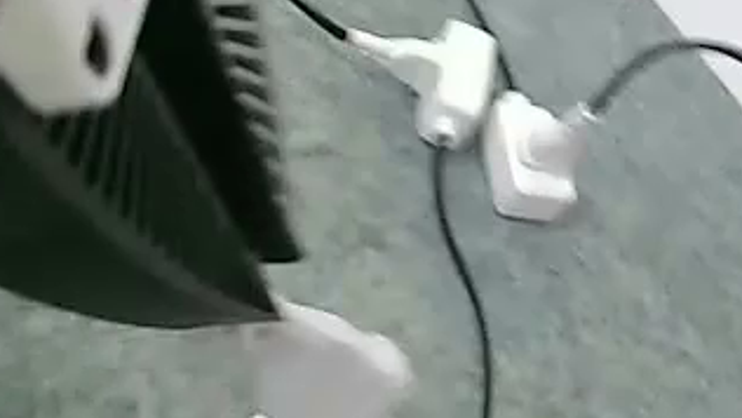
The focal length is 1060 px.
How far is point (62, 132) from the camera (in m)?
0.095
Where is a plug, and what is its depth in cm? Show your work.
Location: (531, 146)
Endpoints: (522, 219), (542, 108)
Size in pixels = √((542 − 522)² + (219 − 108)²) = 113 px
True size ≈ 4.7 cm
Depth = focal length × true size / size in pixels = 1060 × 4.7 / 113 = 44.1 cm
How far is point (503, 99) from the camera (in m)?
0.445
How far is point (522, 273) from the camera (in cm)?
42.4
